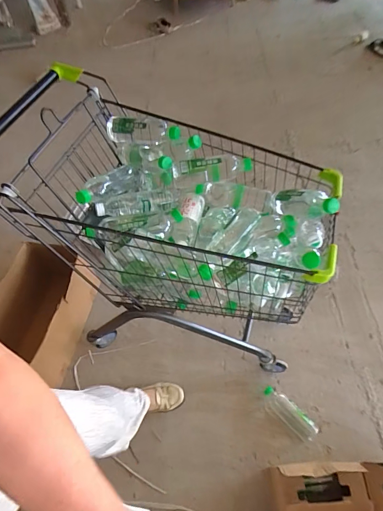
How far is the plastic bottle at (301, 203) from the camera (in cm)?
75.7
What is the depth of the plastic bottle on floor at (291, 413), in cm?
109.9
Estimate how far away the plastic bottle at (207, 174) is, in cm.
82.9
